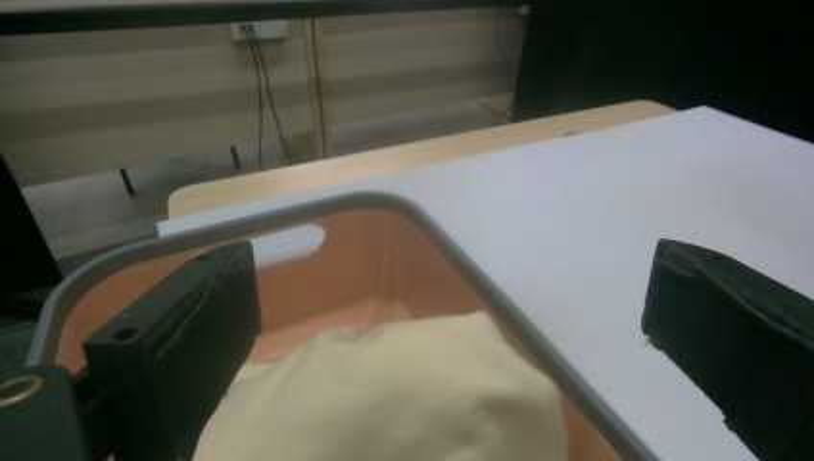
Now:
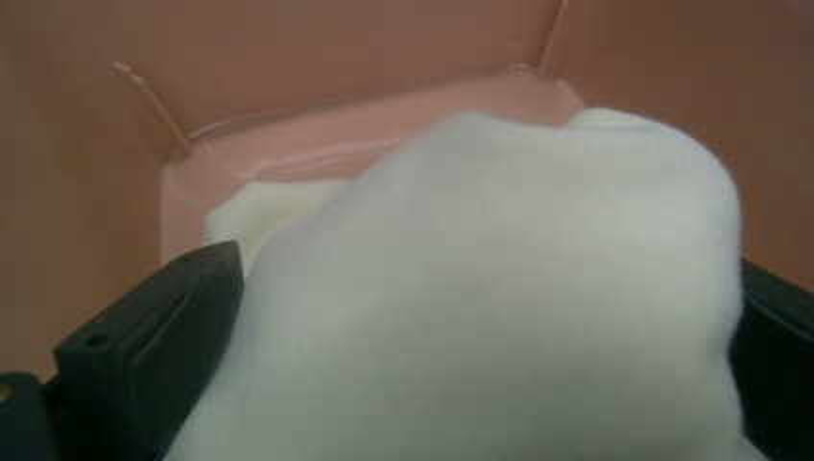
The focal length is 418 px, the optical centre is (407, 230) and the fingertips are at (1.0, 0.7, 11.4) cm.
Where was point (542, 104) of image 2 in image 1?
[386, 317]
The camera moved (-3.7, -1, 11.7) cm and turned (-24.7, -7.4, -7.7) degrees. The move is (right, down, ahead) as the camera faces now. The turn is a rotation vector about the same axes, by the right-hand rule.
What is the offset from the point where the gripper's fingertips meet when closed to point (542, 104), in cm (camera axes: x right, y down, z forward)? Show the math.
In image 1: (386, 317)
Lens distortion: small
Corrected for the turn = (386, 317) rotated by (24.7, 7.4, 7.7) degrees = (442, 134)
Disparity in x = 442 − 542 = -100 px
Pixels from centre = 442 − 407 = 35 px
Depth = (focal length × move right − pixels from centre × move ahead) ÷ disparity = (418 × (-3.7) − 35 × 11.7) ÷ (-100) = (-1546.6 − 409.5) ÷ (-100) = -1956.1 ÷ (-100) = 19.6 cm
Right of the camera = (x − centre x) × depth ÷ focal length = (542 − 407) × 19.6 ÷ 418 = 6.3 cm
Down from the camera = (y − centre y) × depth ÷ focal length = (104 − 230) × 19.6 ÷ 418 = -5.9 cm
From the fingertips = (right, down, depth) − fingertips = (6.3, -5.9, 19.6) − (1.0, 0.7, 11.4) = (5.3, -6.6, 8.2) cm
If I closed now, would that point be between the fingertips? no
